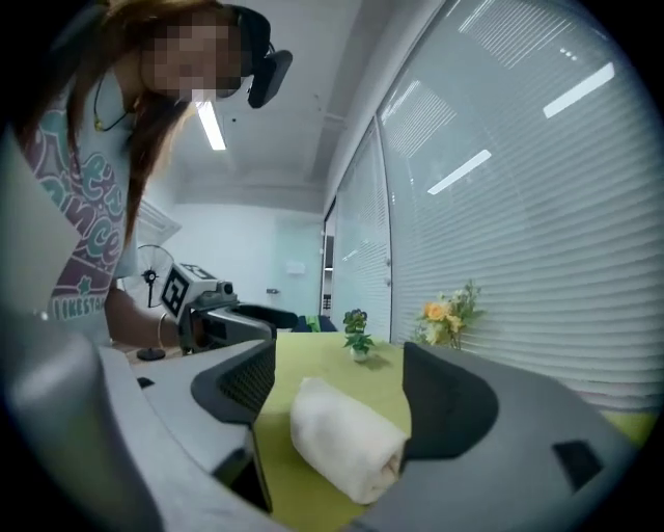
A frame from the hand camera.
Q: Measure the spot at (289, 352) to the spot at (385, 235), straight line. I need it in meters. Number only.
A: 0.704
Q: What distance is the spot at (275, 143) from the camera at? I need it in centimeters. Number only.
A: 220.7
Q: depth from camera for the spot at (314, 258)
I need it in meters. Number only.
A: 2.670
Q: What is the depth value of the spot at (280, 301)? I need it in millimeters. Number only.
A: 2386
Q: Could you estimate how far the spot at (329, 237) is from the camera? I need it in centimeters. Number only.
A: 280.7
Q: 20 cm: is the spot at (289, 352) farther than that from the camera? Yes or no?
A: yes
